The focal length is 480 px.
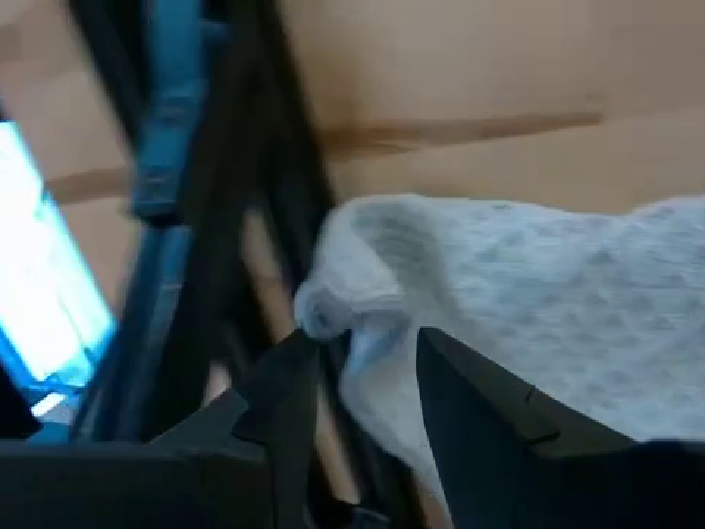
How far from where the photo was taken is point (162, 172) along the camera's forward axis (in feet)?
0.38

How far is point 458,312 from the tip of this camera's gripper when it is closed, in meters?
0.06

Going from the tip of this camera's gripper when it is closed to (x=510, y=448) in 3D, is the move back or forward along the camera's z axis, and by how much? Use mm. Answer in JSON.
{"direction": "back", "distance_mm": 46}

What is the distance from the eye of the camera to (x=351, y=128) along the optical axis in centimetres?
17.0

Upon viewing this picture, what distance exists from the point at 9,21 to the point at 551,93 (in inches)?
10.02

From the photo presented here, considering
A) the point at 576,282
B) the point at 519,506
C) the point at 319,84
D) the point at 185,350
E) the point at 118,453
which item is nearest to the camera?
the point at 118,453

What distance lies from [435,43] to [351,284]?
0.250 ft

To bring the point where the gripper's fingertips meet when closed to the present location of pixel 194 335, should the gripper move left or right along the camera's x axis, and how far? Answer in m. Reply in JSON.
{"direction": "left", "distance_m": 0.047}

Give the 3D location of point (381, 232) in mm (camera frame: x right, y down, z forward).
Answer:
(9, -10, 155)

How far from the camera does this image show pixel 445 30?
140 millimetres

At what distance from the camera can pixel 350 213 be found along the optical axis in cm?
15.4

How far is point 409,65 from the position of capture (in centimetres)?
15.0

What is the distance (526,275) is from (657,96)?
57 millimetres

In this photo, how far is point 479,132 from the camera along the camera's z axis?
15.0cm

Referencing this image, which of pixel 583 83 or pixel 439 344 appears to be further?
pixel 583 83

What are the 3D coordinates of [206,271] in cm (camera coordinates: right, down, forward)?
(-4.0, 0.2, 12.7)

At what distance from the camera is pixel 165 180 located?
11.5cm

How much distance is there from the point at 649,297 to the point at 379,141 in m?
0.10

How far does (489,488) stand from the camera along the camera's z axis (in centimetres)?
7.0

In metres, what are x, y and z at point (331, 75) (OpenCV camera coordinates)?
(-0.008, -0.065, 0.164)

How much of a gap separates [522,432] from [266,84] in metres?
0.13

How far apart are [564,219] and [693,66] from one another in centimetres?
4.7

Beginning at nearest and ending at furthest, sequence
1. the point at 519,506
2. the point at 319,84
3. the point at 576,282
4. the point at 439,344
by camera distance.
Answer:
the point at 519,506, the point at 439,344, the point at 576,282, the point at 319,84

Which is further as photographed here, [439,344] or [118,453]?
[439,344]

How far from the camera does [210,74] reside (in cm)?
12.5

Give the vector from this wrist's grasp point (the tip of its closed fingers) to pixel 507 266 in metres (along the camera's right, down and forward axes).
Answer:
(0.043, -0.019, 0.038)
